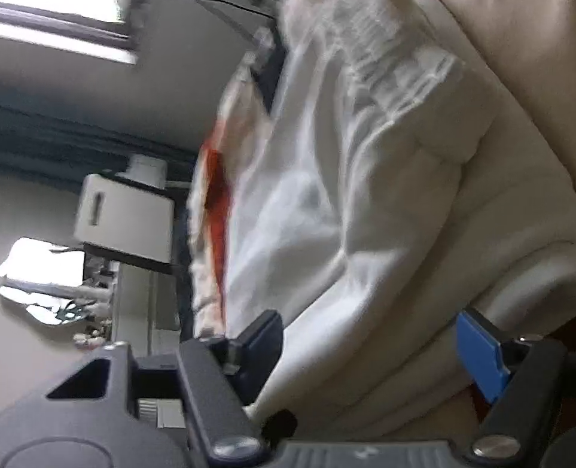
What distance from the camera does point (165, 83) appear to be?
1867mm

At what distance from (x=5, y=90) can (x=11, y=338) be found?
1111 millimetres

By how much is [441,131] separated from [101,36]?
2.01 metres

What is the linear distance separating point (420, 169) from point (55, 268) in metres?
2.08

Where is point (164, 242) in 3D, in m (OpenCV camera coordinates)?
(-0.453, 0.033, 1.586)

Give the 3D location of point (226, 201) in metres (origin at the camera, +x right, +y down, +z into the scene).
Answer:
(-0.091, -0.047, 0.653)

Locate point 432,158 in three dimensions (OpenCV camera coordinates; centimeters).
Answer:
(5.9, -3.1, 17.5)

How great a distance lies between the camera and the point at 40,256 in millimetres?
1891

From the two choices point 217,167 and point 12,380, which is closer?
point 217,167

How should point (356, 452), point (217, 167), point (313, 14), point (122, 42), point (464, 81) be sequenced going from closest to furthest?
1. point (356, 452)
2. point (464, 81)
3. point (313, 14)
4. point (217, 167)
5. point (122, 42)

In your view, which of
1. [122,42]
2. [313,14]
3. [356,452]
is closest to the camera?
[356,452]

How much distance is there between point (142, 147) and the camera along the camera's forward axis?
2023 millimetres

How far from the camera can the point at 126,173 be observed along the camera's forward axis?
1969 mm

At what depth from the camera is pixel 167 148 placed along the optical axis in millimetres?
2056

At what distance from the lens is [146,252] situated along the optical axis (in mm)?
1519

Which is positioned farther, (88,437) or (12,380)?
(12,380)

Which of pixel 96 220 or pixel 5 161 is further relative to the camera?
pixel 5 161

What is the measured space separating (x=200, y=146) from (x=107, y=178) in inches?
24.25

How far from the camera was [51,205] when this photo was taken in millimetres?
2096

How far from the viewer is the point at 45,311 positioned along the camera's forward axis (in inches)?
68.37

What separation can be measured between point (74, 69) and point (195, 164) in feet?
2.45

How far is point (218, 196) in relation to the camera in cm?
67.7

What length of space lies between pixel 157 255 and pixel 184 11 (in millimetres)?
951
